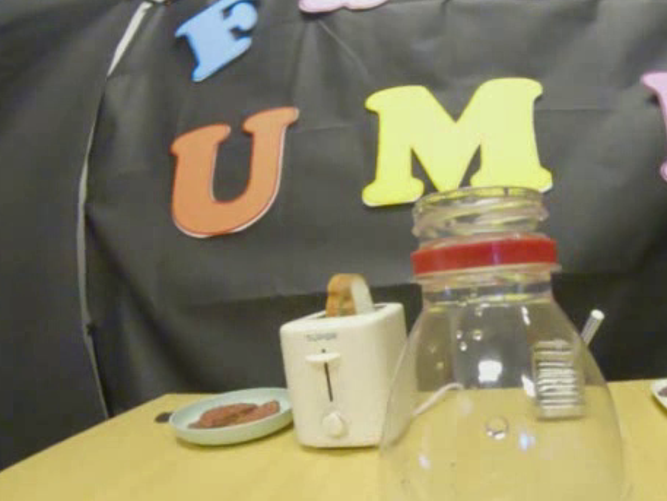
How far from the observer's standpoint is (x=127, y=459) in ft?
1.985

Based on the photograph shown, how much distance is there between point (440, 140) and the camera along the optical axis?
0.891 m

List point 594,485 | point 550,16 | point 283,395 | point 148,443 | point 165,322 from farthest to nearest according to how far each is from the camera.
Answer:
point 165,322, point 550,16, point 283,395, point 148,443, point 594,485

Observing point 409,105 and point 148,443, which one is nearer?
point 148,443

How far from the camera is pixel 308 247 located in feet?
3.112

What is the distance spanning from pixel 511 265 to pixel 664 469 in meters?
0.386

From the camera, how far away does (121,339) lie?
1.161m

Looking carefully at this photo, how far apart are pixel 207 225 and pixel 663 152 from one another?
0.943m

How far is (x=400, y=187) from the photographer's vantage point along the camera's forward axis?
900 millimetres

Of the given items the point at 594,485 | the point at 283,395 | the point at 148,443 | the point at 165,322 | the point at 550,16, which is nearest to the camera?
the point at 594,485

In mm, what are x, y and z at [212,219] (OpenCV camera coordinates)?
(-279, -91, 1070)

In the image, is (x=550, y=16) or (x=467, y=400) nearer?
(x=467, y=400)

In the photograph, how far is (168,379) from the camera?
1.083 metres

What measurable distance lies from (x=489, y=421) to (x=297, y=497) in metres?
0.390

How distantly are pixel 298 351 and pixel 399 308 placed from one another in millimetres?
168

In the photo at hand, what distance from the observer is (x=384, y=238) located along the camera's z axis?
0.889m

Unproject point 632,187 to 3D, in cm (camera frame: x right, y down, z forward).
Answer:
(51.0, -15.8, 73.6)

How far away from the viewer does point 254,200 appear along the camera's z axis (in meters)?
1.029

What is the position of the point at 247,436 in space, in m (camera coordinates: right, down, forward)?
(-0.129, 0.264, 0.589)

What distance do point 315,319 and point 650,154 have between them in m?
0.674

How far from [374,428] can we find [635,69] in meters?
0.904

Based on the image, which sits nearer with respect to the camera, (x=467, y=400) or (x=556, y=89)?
(x=467, y=400)

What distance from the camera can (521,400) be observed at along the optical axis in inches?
3.23
